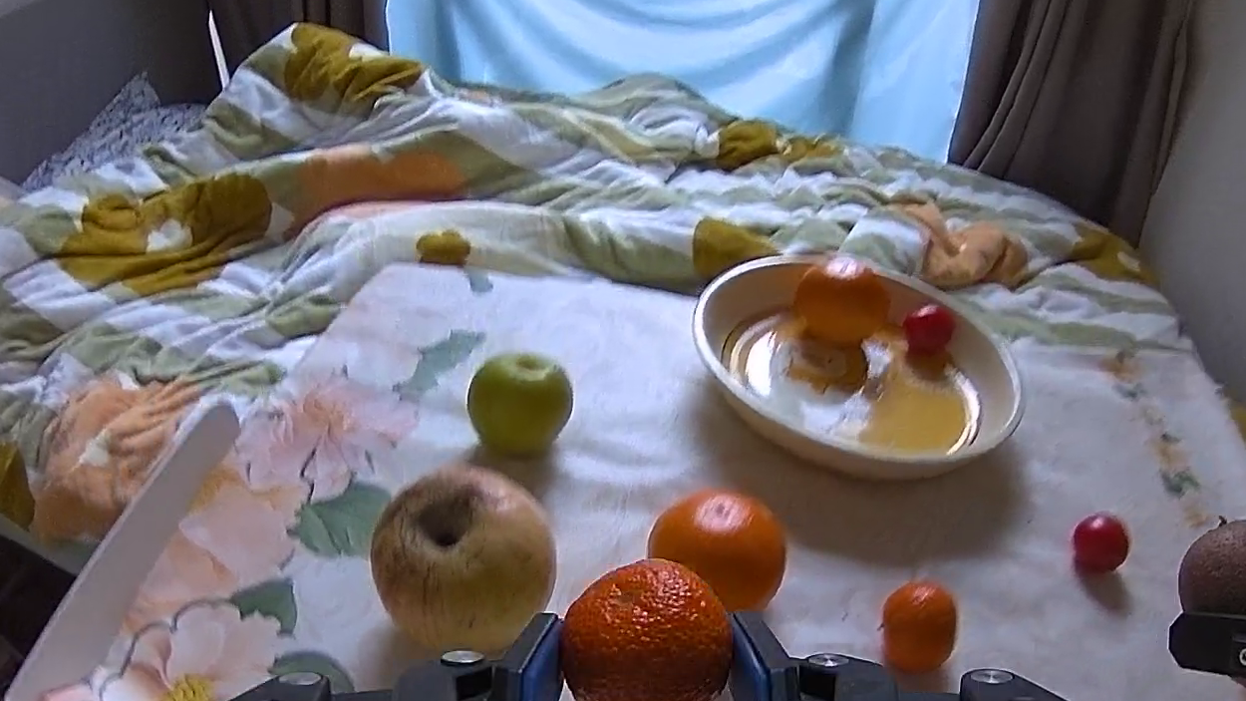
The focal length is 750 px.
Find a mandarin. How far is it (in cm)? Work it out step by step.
Pixel: (645, 640)
Opposite edges: (571, 690), (721, 605)
Apparent size = √((721 − 571)² + (690 − 605)²) = 172 px
Actual size ≈ 3.2 cm
Depth = focal length × actual size / apparent size = 750 × 3.2 / 172 = 14.0 cm
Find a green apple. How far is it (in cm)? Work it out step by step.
Pixel: (517, 402)
Opposite edges: (467, 404), (572, 404)
Apparent size = 572 − 467 = 105 px
Actual size ≈ 5.1 cm
Depth = focal length × actual size / apparent size = 750 × 5.1 / 105 = 36.4 cm
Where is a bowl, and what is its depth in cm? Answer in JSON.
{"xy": [756, 289], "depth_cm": 46.9}
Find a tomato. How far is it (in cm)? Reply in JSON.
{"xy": [1098, 537], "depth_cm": 33.3}
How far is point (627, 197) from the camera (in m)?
0.953
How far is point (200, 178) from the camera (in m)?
0.880
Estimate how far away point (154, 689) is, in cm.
25.5
